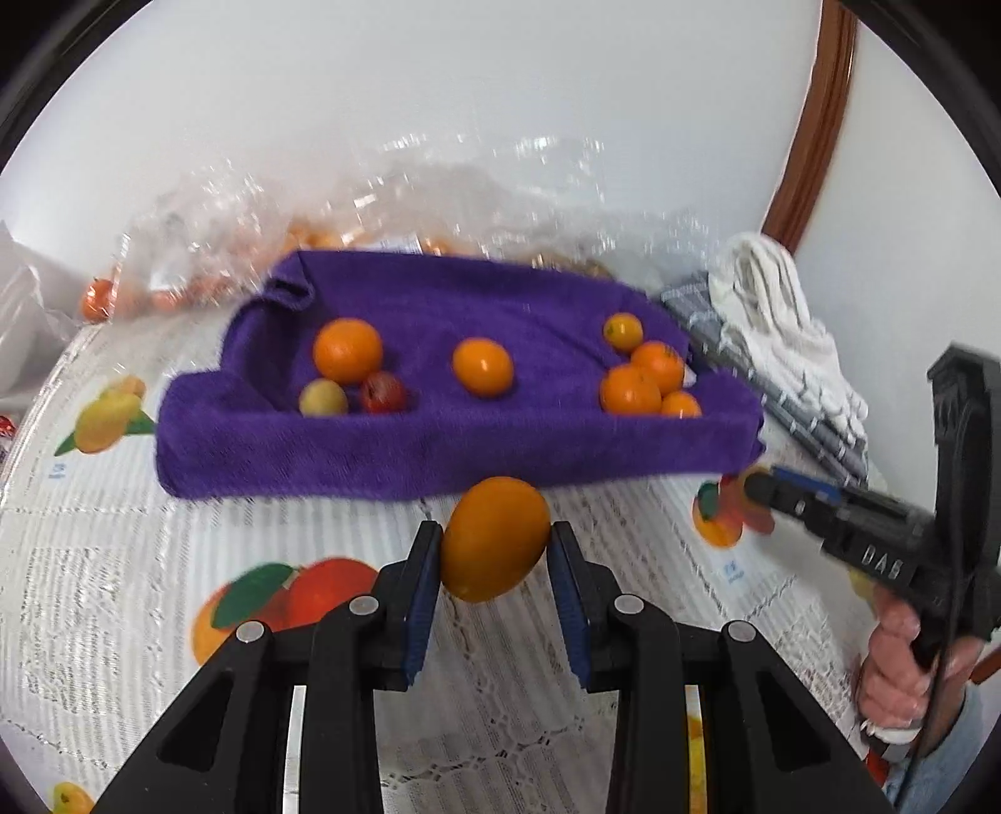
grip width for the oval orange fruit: 3.0 centimetres
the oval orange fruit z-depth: 10.6 centimetres
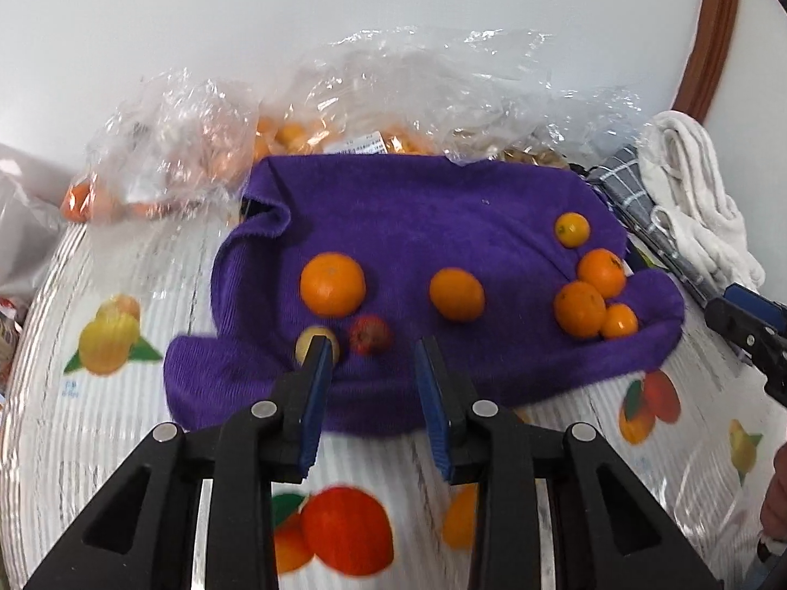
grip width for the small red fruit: 2.3 centimetres
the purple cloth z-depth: 27.4 centimetres
